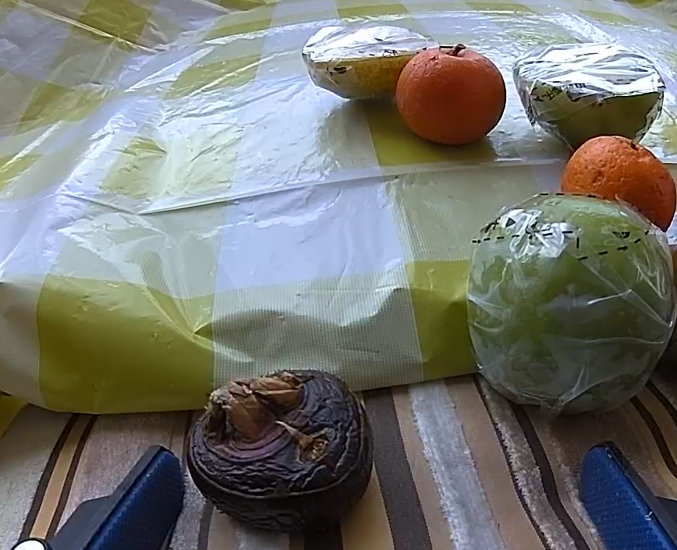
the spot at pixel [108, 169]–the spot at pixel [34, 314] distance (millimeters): 89
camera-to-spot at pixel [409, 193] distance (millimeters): 166
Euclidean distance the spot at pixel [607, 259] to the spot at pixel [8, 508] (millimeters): 173
